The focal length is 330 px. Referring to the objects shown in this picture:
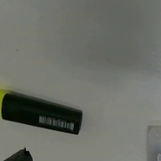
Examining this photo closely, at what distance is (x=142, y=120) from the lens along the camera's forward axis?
295 millimetres

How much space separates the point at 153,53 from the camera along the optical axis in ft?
0.859

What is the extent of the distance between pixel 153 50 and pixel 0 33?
0.130 metres

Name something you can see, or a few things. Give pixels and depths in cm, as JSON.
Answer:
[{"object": "yellow highlighter", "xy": [25, 110], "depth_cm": 31.0}]

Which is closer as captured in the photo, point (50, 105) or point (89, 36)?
point (89, 36)

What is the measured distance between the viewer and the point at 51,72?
297 millimetres

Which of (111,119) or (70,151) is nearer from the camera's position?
(111,119)

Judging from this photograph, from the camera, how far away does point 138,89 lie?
28.1 cm

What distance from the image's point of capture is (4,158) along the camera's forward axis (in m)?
0.367

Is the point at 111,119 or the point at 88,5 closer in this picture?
the point at 88,5

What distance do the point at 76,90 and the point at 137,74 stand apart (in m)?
0.058

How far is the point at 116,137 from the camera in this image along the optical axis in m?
0.313

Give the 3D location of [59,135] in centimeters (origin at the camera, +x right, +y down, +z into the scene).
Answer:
(-2.1, 5.5, 33.0)

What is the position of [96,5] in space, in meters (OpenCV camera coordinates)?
(0.012, -0.057, 0.257)

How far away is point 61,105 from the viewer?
0.311 metres

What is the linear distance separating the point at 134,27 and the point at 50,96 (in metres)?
0.103

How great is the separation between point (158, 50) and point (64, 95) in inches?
3.76

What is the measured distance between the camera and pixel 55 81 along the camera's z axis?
0.300 m
